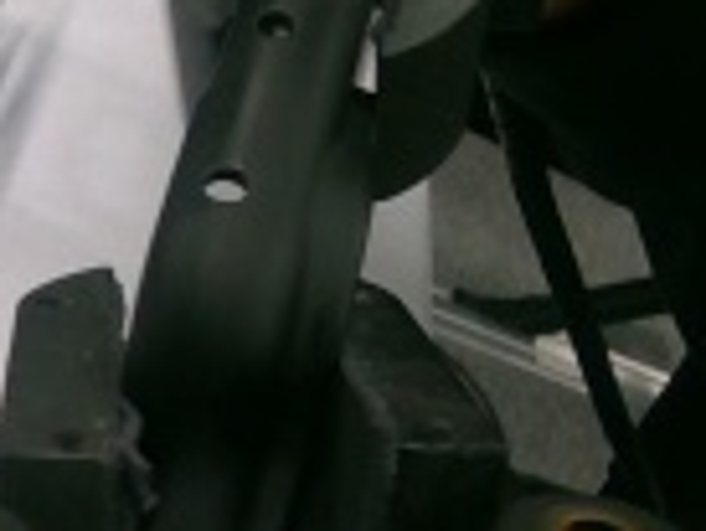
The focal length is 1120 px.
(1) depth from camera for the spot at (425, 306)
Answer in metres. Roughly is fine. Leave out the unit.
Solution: 0.38
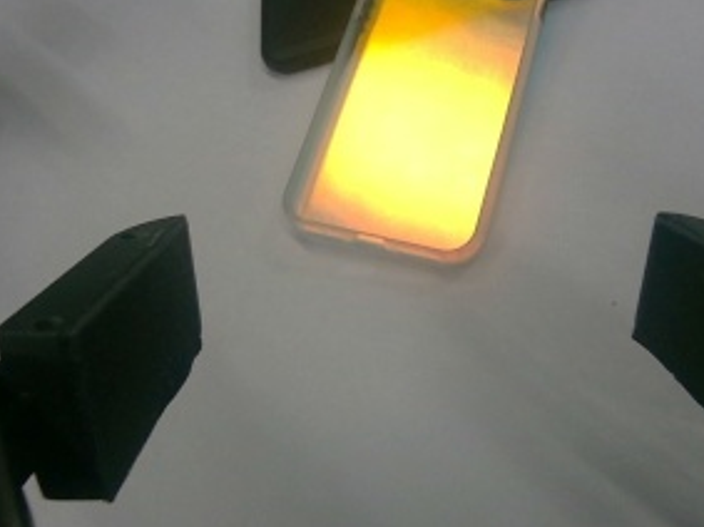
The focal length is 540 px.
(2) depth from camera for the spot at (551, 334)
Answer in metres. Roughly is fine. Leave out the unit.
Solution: 0.16
